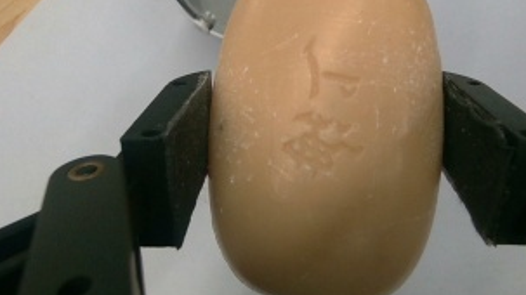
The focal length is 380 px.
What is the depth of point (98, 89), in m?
0.230
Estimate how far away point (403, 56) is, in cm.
8.6
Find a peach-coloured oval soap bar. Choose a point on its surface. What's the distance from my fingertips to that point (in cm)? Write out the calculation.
Where the fingertips would meet: at (315, 91), depth ≈ 10.8 cm
Peach-coloured oval soap bar: at (325, 137), depth ≈ 7.9 cm
Forward = object depth − fingertip depth = 7.9 − 10.8 = -2.9 cm
Right of the fingertips ≈ 0.1 cm
Down from the fingertips ≈ 1.1 cm
Distance = √(forward² + right² + down²) = √((-2.9)² + 0.1² + 1.1²) = 3.1 cm
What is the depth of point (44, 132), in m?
0.228
